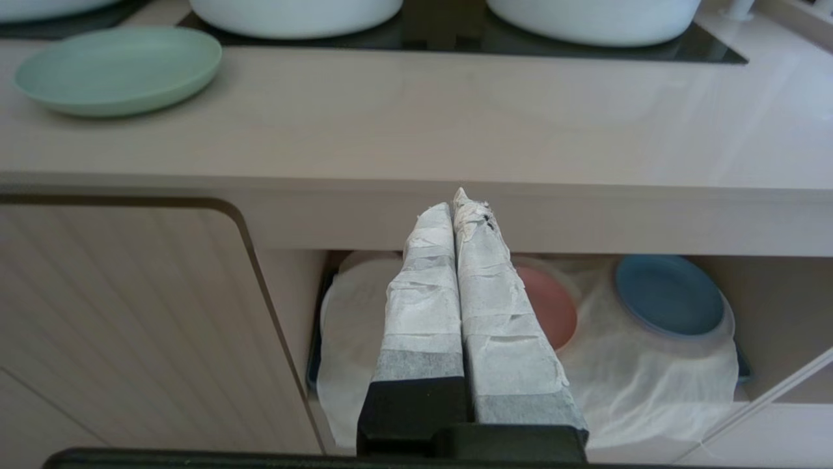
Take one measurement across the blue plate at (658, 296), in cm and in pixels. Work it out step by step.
Real size ≈ 19.7 cm
Opposite edges: (619, 296), (720, 296)
Size in the image = 720 - 619 = 101 px
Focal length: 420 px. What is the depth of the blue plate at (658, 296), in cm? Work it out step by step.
Distance = focal length · real size / size in the image = 420 · 19.7 / 101 = 81.9 cm
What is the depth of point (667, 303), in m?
0.80
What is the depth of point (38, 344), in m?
0.54
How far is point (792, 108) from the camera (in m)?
0.49
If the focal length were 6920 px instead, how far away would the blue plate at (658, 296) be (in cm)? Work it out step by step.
Distance = focal length · real size / size in the image = 6920 · 19.7 / 101 = 1349.7 cm
